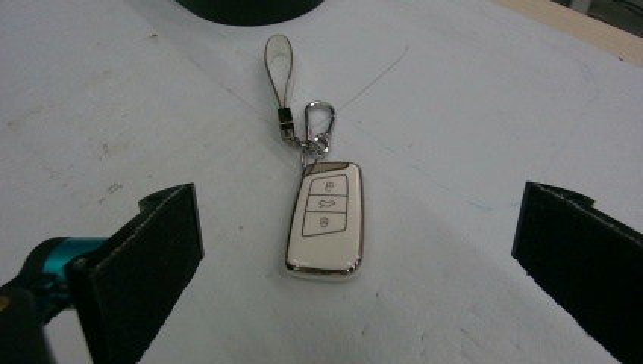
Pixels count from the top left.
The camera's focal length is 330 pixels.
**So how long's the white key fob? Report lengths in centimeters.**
6.4

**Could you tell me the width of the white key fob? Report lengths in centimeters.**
3.6

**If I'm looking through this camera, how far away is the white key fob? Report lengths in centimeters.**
16.2

